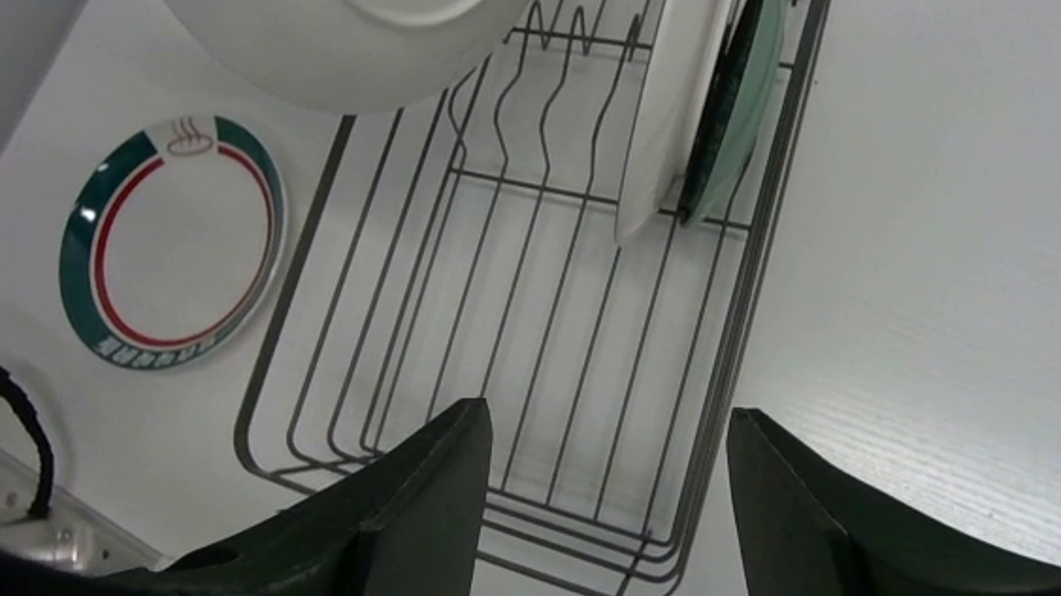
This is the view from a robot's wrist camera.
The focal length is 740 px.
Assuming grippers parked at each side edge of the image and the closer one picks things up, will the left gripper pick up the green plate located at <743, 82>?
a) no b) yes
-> a
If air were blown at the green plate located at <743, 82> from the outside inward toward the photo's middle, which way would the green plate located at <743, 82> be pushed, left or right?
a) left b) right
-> a
